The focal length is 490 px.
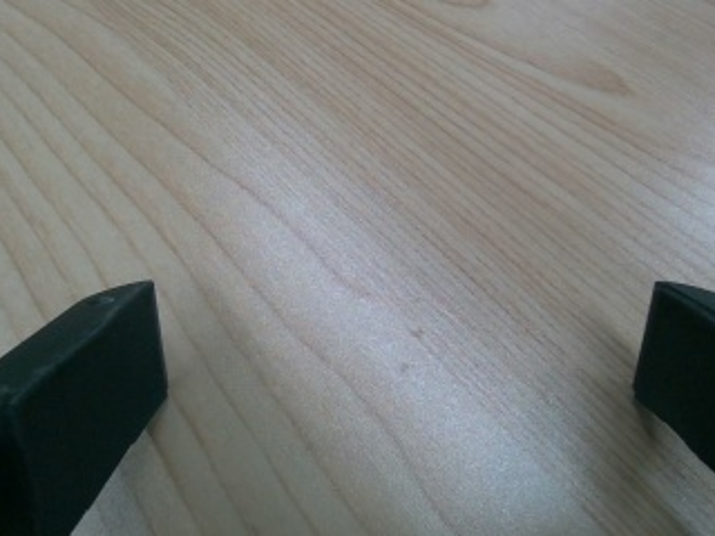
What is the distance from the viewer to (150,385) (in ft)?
0.264

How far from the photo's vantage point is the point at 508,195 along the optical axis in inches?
4.57

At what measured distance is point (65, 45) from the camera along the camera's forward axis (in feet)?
0.459

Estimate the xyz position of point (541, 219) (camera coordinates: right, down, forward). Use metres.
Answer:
(0.043, -0.011, 0.113)

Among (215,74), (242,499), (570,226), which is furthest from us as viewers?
(215,74)

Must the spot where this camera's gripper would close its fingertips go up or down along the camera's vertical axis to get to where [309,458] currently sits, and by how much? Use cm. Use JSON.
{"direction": "down", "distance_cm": 2.9}

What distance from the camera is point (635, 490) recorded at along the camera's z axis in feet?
0.284

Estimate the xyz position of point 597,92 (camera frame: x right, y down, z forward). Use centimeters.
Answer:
(6.6, -4.8, 13.2)

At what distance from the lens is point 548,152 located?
0.122 m

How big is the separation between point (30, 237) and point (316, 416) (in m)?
0.078

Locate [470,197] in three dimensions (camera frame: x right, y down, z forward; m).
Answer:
(0.027, -0.017, 0.116)

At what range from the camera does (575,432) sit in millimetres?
91

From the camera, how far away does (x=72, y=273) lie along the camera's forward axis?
10.7 centimetres

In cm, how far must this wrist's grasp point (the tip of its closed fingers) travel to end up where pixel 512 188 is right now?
3.8

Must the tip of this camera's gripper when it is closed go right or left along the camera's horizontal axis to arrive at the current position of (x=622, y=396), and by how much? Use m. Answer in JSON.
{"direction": "right", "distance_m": 0.043}

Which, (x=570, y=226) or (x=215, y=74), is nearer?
(x=570, y=226)

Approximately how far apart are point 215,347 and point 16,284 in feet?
0.157

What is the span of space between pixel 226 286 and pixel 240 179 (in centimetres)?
2.9

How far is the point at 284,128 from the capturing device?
0.411 ft

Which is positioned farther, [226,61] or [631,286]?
[226,61]

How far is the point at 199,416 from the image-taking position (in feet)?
0.305

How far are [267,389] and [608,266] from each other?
7.8 cm

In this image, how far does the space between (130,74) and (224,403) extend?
9.7cm

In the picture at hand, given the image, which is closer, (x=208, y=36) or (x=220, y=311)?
(x=220, y=311)

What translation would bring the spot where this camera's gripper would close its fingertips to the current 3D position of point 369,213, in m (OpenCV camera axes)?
(-0.006, -0.019, 0.001)

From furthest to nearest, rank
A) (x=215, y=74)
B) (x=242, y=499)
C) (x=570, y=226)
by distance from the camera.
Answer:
(x=215, y=74)
(x=570, y=226)
(x=242, y=499)
